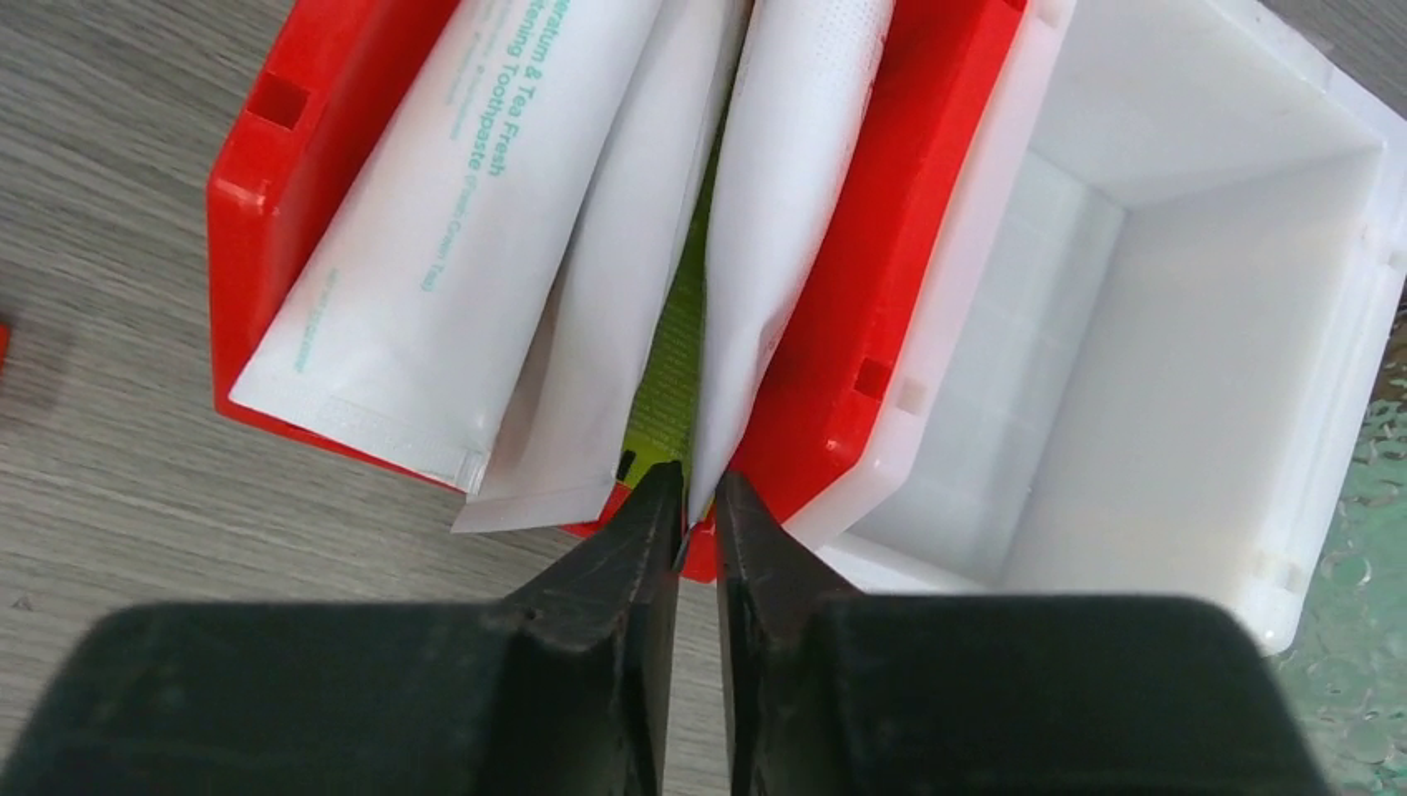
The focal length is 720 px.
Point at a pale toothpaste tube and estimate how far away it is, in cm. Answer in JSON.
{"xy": [384, 365], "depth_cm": 12.2}
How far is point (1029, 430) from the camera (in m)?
0.247
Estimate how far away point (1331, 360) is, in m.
0.181
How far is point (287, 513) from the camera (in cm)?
18.1
